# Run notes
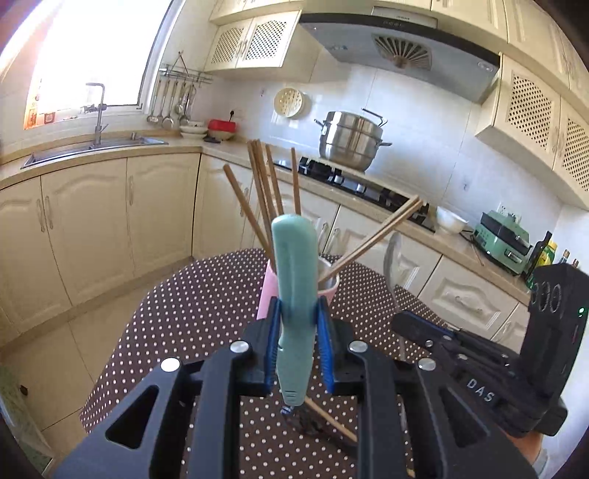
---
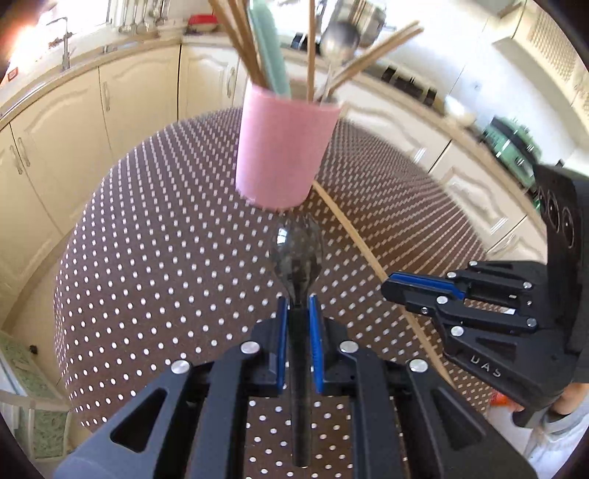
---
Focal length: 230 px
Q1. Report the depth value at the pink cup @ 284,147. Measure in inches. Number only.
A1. 6.5

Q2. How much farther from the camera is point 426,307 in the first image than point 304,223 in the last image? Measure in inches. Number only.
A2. 10.7

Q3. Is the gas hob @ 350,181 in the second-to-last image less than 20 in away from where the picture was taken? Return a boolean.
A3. False

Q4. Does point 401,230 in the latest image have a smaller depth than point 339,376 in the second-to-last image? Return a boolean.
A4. False

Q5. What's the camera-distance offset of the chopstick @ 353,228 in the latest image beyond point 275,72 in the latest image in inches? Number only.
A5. 3.2

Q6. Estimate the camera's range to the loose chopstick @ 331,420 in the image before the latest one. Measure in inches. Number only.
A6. 7.3

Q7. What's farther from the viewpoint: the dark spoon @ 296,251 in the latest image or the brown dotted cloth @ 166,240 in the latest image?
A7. brown dotted cloth

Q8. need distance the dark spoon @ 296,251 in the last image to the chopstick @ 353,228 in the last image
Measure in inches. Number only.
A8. 4.3

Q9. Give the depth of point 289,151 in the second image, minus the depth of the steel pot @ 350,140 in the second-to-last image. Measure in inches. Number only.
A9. -28.2

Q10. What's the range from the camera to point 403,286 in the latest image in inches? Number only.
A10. 5.5

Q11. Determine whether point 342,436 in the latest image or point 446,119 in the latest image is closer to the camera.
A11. point 342,436 in the latest image

